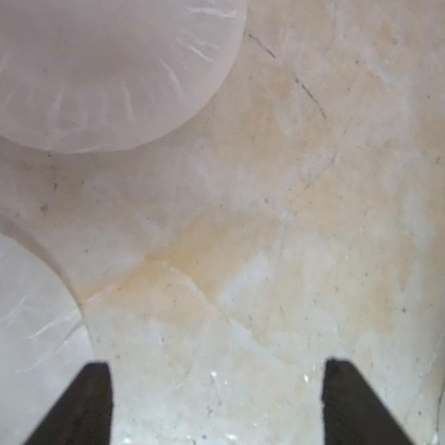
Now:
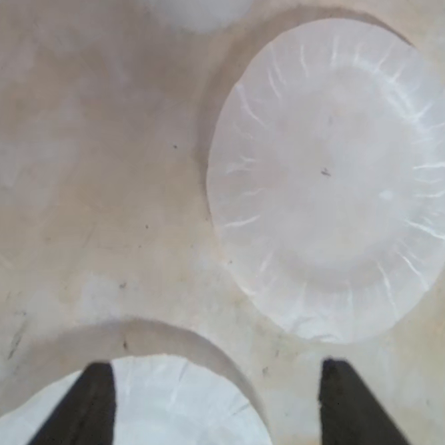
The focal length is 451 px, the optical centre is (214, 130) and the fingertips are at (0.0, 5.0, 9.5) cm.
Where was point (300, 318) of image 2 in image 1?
[64, 135]
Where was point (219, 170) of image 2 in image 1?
out of view
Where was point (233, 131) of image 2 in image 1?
out of view
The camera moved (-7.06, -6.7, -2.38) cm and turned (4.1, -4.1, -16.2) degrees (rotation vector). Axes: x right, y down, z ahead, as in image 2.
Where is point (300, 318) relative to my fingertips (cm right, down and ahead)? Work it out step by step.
In image 1: (64, 135)
Lens distortion: small
Without the rotation = (64, 135) rotated by (-4.1, 4.1, 16.2) degrees = (99, 130)
Disparity in x = 99 - 300 = -201 px
Pixels from centre = 99 - 214 = -115 px
Depth = (focal length × move right - pixels from centre × move ahead) / disparity = (451 × (-7.06) - (-115) × (-2.38)) / (-201) = (-3184.06 - 273.7) / (-201) = -3457.76 / (-201) = 17.2 cm
Right of the camera ≈ 3.3 cm
Down from the camera ≈ 6.7 cm
Offset = (right, down, depth) - fingertips = (3.3, 6.7, 17.2) - (0.0, 5.0, 9.5) = (3.3, 1.7, 7.7) cm
Would closing now pinch that exact spot? no
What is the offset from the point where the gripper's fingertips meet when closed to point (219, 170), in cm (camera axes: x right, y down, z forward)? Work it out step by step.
In image 1: out of view, so can't triangulate
Depth ≈ 16.2 cm
Right of the camera = (x - centre x) × depth / focal length = (219 - 214) × 16.2 / 451 = 0.2 cm
Down from the camera = (y - centre y) × depth / focal length = (170 - 130) × 16.2 / 451 = 1.4 cm
Offset = (right, down, depth) - fingertips = (0.2, 1.4, 16.2) - (0.0, 5.0, 9.5) = (0.2, -3.6, 6.7) cm
Would closing now pinch that exact spot? no
